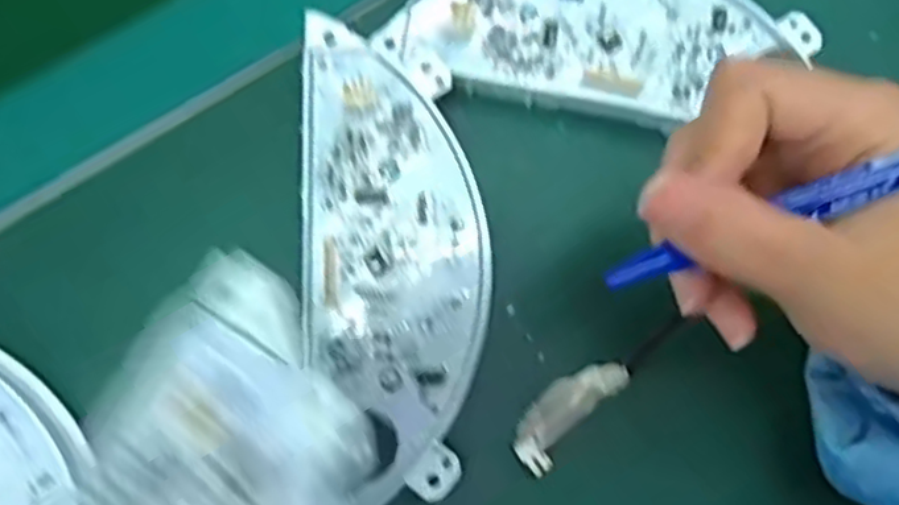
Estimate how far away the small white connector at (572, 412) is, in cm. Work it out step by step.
Edge pixels: (619, 363), (524, 467)
Real size ≈ 4.9 cm
Size in the image = √((619 − 524)² + (467 − 363)²) = 141 px
Focal length ≈ 850 px
Distance from the camera = focal length × real size / size in the image = 850 × 4.9 / 141 = 29.5 cm
